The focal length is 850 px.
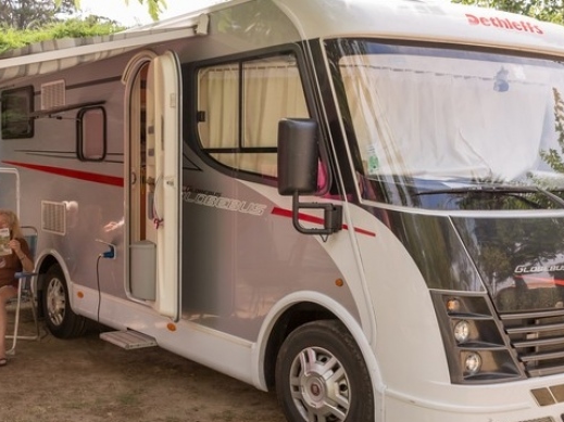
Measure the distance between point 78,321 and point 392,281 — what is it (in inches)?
137

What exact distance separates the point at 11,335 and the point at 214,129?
3117mm

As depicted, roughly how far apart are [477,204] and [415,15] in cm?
98

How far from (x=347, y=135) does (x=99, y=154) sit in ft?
8.19

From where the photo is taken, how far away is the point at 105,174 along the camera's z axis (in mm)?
5776

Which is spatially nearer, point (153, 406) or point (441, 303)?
point (441, 303)

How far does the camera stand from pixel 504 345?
3.65m

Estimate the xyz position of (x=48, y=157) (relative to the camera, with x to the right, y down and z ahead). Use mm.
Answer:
(-1831, -418, 6580)

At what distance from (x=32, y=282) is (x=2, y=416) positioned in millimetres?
2193

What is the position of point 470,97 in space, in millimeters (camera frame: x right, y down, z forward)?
(892, -544, 4172)

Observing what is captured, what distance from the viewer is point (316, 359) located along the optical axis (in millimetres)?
4151

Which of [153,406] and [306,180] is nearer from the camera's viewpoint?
[306,180]

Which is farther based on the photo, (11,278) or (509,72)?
(11,278)

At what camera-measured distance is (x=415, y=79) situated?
4.05 meters

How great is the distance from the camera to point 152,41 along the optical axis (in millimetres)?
4814

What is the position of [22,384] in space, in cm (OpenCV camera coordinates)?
(-167, 112, 538)

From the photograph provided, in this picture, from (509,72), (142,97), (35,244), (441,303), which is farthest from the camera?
(35,244)

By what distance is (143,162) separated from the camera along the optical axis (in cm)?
551

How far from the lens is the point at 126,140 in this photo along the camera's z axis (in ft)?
17.5

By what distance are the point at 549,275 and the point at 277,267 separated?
4.30 ft

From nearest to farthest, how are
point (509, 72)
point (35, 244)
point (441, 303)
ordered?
point (441, 303) < point (509, 72) < point (35, 244)

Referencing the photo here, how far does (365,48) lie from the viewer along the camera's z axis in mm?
4014

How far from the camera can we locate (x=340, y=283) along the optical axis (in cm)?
403
